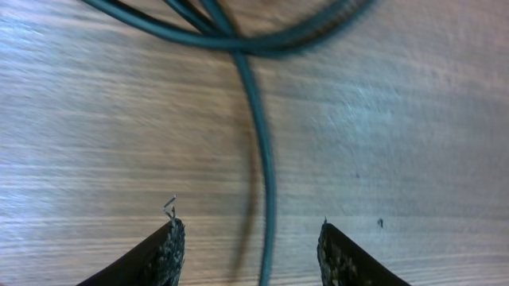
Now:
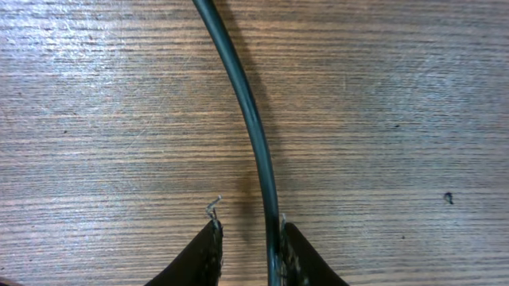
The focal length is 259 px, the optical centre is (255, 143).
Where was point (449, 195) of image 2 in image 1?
[381, 221]
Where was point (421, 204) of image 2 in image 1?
[359, 227]
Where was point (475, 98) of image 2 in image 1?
[400, 157]
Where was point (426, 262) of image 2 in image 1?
hidden
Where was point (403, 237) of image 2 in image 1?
hidden
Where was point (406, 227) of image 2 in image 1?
hidden
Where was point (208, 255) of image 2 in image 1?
on the gripper
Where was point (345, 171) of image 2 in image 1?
[310, 204]
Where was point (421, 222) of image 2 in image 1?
[358, 240]
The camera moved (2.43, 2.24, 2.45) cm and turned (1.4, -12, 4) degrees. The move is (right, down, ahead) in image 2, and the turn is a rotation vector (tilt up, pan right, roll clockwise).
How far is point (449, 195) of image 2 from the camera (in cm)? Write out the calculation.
Match in image 1: (381, 221)
Lens distortion: small
With the camera's turn undone = (381, 221) rotated by (-1.4, 12, -4) degrees = (465, 227)
Shift in y = 227 - 195 = 32 px
Pixels from centre = 227 - 143 = 84 px
Depth = (focal length · move down - pixels from centre · move ahead) / shift = (259 · 2.24 - 84 · 2.45) / 32 = (580.16 - 205.8) / 32 = 374.36 / 32 = 11.7 cm
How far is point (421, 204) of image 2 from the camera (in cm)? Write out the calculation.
Match in image 1: (359, 227)
Lens distortion: small
With the camera's turn undone = (359, 227) rotated by (-1.4, 12, -4) degrees = (437, 234)
Shift in y = 234 - 204 = 30 px
Pixels from centre = 234 - 143 = 91 px
Depth = (focal length · move down - pixels from centre · move ahead) / shift = (259 · 2.24 - 91 · 2.45) / 30 = (580.16 - 222.95) / 30 = 357.21 / 30 = 11.9 cm
